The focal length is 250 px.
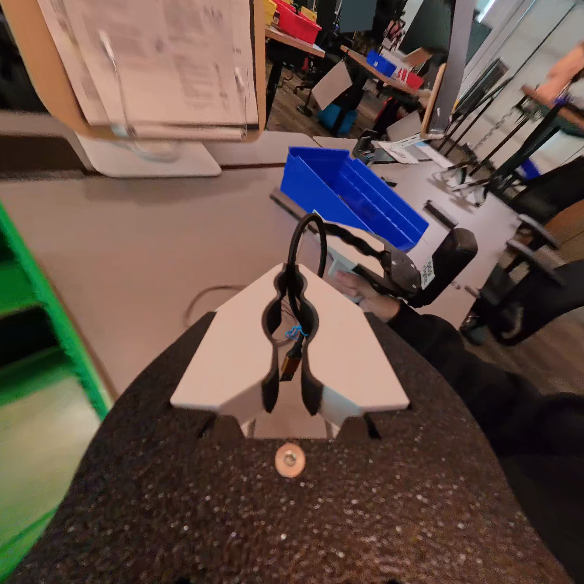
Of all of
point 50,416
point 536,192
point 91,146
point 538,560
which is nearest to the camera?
point 538,560

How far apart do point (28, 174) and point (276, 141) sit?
22.83 inches

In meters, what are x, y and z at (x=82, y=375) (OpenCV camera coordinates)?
(-0.165, 0.066, 0.193)

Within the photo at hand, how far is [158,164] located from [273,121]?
2826mm

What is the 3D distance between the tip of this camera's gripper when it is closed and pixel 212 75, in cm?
41.9

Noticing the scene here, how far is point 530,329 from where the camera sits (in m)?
1.047

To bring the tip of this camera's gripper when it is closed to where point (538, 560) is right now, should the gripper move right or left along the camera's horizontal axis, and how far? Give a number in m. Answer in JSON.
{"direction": "right", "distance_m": 0.041}

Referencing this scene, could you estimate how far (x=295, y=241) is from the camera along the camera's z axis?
0.447 feet

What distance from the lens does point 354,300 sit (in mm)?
401

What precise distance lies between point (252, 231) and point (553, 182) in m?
2.881

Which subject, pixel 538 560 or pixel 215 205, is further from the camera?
pixel 215 205

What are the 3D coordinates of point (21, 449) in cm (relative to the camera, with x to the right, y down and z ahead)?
(-21.8, 12.7, 19.7)

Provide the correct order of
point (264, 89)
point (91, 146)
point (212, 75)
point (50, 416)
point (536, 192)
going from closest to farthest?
point (50, 416)
point (212, 75)
point (91, 146)
point (264, 89)
point (536, 192)

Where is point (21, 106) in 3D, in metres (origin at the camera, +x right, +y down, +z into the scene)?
(-1.560, -1.071, 1.411)

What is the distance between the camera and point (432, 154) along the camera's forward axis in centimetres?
149.6

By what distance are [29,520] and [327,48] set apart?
15.147 feet

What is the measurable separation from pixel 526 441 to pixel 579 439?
0.051 m

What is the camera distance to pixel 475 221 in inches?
41.72

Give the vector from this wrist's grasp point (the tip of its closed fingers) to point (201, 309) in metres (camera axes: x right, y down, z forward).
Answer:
(-0.122, 0.038, 0.177)

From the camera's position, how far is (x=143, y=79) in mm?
324

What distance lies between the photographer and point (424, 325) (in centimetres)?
36.5

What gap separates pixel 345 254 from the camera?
1.012ft

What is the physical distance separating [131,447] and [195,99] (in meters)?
0.476

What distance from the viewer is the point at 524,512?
0.255 meters

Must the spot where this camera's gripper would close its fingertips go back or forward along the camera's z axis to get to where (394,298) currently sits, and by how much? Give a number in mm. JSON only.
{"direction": "forward", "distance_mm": 200}

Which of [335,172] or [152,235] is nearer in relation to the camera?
[152,235]

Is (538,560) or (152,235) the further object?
(152,235)
